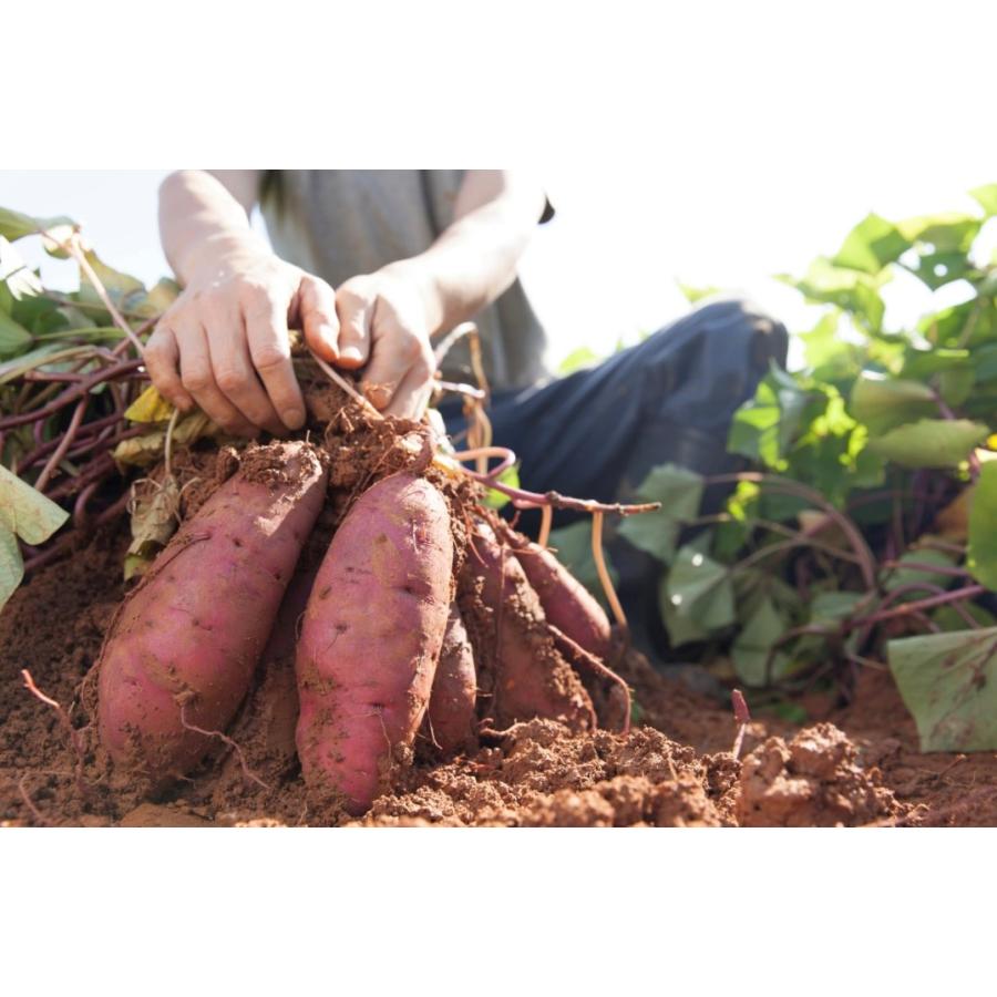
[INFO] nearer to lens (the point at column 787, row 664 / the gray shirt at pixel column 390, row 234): the point at column 787, row 664
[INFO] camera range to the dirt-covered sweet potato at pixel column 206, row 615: 0.77 meters
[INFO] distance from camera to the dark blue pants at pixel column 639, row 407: 1.42 meters
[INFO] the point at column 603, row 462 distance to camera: 1.43 meters
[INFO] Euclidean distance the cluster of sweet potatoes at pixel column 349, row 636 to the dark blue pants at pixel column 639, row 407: 0.70 meters
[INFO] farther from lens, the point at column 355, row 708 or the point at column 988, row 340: the point at column 988, row 340
